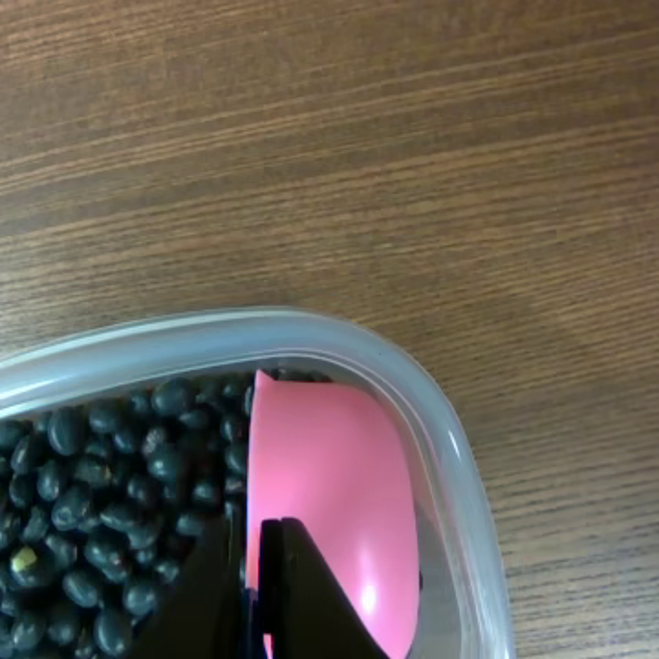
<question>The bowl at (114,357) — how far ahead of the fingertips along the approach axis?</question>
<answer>4.5 cm</answer>
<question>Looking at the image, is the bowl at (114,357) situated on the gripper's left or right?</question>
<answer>left</answer>
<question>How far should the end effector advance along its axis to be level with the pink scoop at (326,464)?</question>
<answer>3.4 cm</answer>
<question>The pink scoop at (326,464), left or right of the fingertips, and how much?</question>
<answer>1.5 cm to the right</answer>
